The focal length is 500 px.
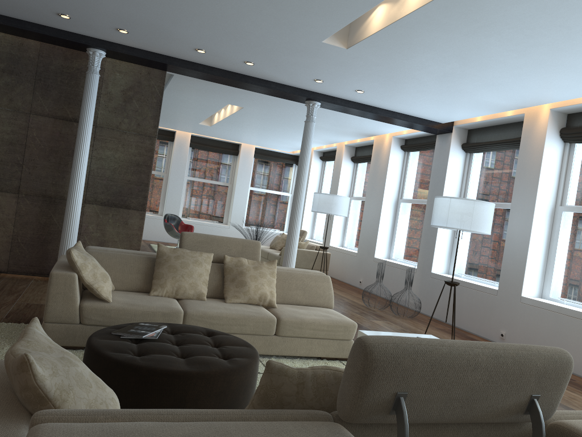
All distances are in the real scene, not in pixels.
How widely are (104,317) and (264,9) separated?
291 centimetres

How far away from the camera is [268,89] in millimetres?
6876

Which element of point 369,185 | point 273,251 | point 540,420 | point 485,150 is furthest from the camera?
point 273,251

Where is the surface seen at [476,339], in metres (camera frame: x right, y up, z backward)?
(2.39, -1.57, -6.51)

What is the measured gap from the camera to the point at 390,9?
4.38m

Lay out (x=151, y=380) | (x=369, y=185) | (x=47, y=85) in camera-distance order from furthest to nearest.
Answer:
(x=369, y=185) → (x=47, y=85) → (x=151, y=380)

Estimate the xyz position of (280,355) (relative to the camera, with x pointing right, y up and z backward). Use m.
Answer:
(-0.09, -1.19, -4.38)

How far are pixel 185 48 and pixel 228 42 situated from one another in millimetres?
715

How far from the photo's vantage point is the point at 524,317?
6129 millimetres

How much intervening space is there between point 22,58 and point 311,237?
8.51 meters

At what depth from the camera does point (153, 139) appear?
267 inches

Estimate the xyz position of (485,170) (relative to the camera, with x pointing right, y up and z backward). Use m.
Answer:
(2.94, 0.73, -7.65)

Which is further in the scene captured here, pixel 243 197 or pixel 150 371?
pixel 243 197

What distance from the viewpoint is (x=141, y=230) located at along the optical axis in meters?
6.79

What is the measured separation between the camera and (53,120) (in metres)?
6.34

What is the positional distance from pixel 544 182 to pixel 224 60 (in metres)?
4.23

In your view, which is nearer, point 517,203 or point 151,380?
point 151,380

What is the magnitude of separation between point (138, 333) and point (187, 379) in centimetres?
63

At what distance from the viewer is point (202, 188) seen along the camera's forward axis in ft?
46.4

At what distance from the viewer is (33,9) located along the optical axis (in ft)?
17.6

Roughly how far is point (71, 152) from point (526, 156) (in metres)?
5.81

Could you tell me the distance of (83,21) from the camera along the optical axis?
5522 millimetres

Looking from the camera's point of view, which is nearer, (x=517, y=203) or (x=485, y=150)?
(x=517, y=203)
